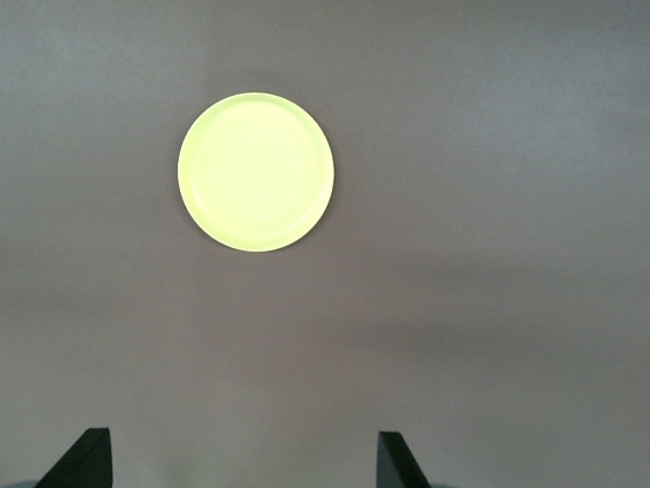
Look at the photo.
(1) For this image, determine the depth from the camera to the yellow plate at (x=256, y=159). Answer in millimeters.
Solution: 546 millimeters
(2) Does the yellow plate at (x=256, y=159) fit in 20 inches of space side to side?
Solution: yes
